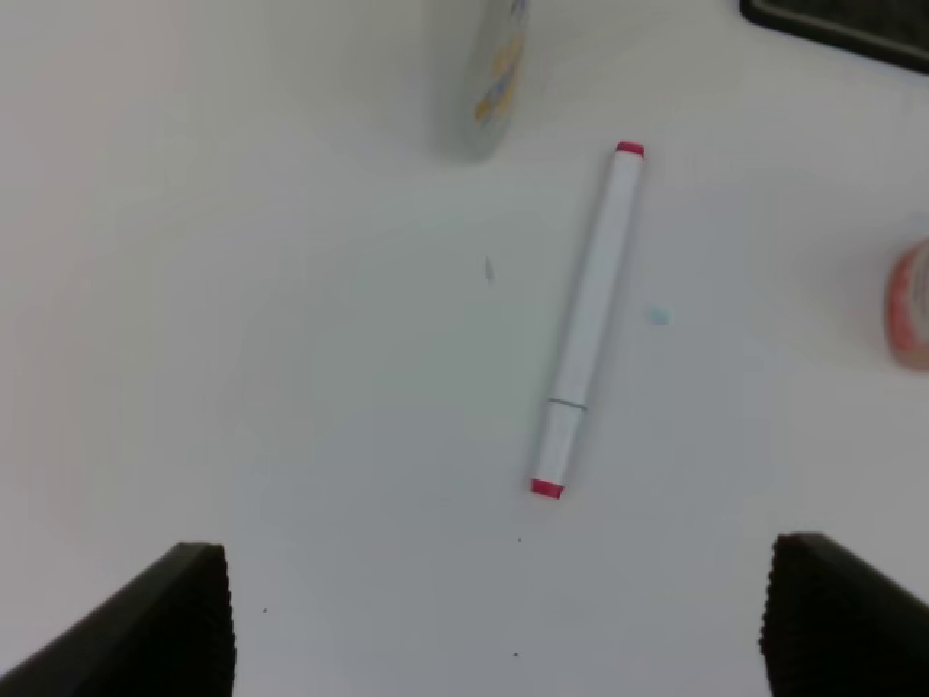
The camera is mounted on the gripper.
Width-wise, the marker at (588, 320) comes in at 1.3 cm.
The depth of the marker at (588, 320) is 31.0 cm.
Judging from the image, the marker at (588, 320) is about 13.3 cm long.
